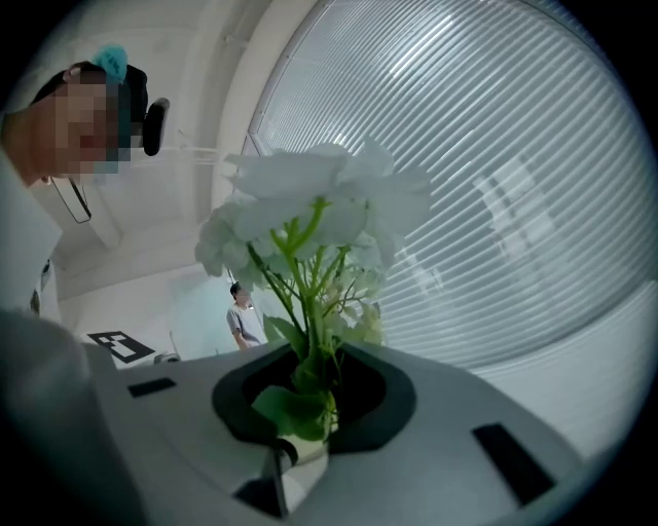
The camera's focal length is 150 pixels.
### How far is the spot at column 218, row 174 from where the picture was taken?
1.563 metres

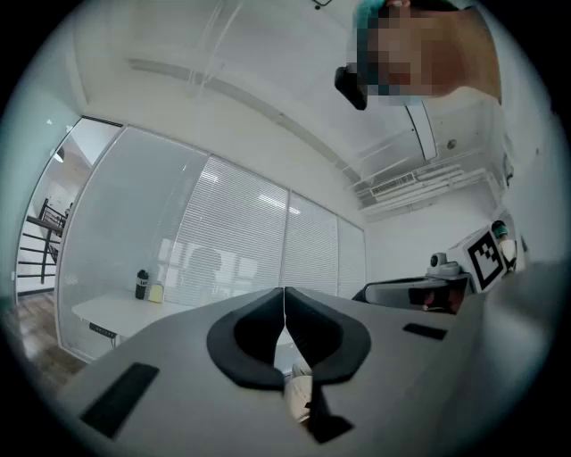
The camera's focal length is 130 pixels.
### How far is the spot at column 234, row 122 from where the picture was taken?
1.469 metres

